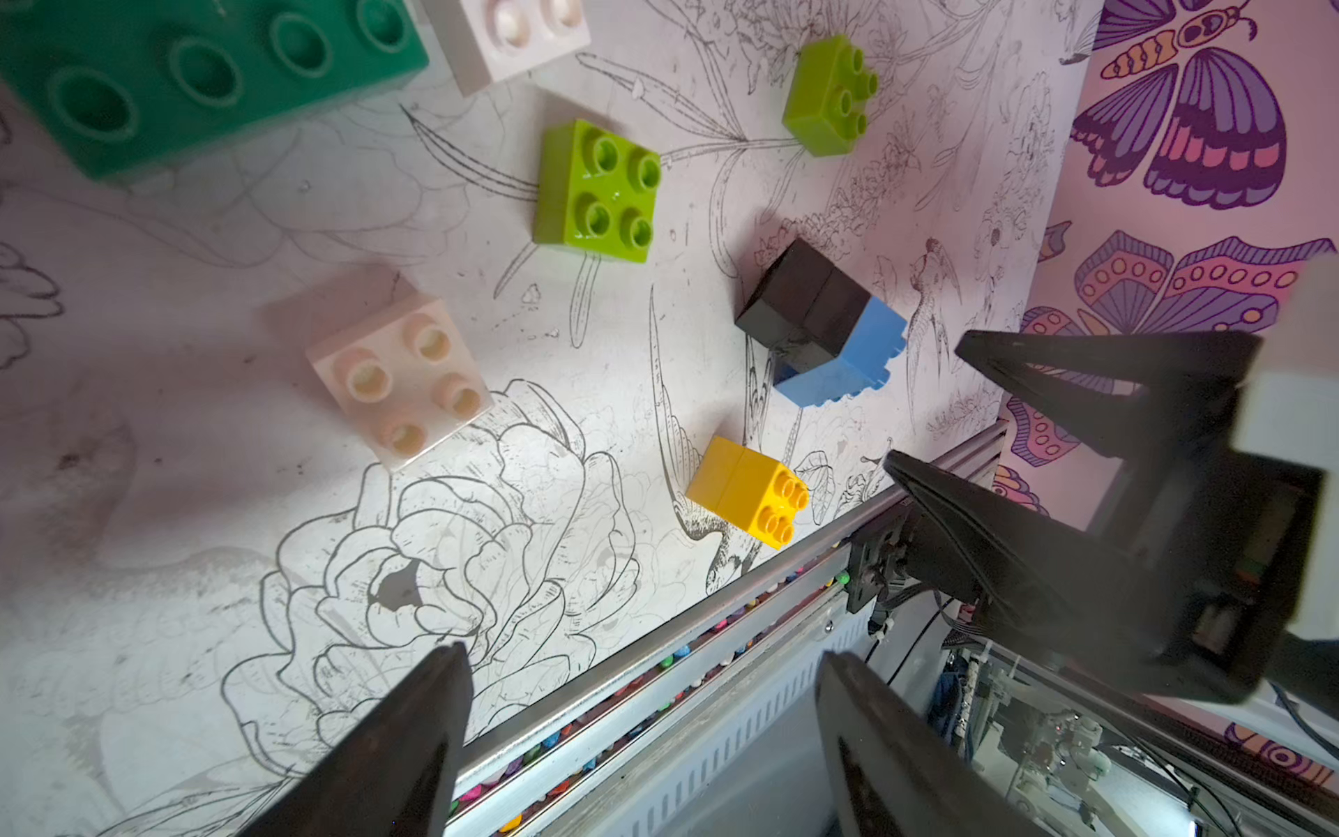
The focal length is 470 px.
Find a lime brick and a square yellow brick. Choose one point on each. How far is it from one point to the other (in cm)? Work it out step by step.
Lime brick: at (597, 172), depth ≈ 13.2 cm
Square yellow brick: at (746, 486), depth ≈ 20.6 cm
Gap across the image ≈ 11.0 cm
Depth gap = 20.6 − 13.2 = 7.4 cm
Straight-line distance = √(gap across the image² + depth gap²) = √(11.0² + 7.4²) = 13.3 cm
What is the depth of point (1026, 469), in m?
0.573
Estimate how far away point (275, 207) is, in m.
0.108
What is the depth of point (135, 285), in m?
0.096
